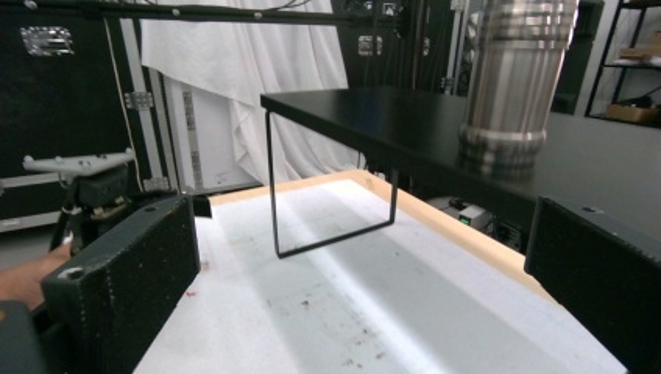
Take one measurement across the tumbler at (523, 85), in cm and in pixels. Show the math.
Real span ~ 3.7 cm
Edges: (473, 76), (554, 91)
Span in the image = sqrt((554 - 473)**2 + (91 - 76)**2) = 82 px
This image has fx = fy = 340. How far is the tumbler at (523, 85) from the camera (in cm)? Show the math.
Depth = focal length * real span / span in the image = 340 * 3.7 / 82 = 15.3 cm
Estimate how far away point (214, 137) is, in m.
1.902
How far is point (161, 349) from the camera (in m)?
0.325
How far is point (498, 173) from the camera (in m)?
0.161
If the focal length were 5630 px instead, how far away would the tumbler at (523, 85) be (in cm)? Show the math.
Depth = focal length * real span / span in the image = 5630 * 3.7 / 82 = 254.0 cm
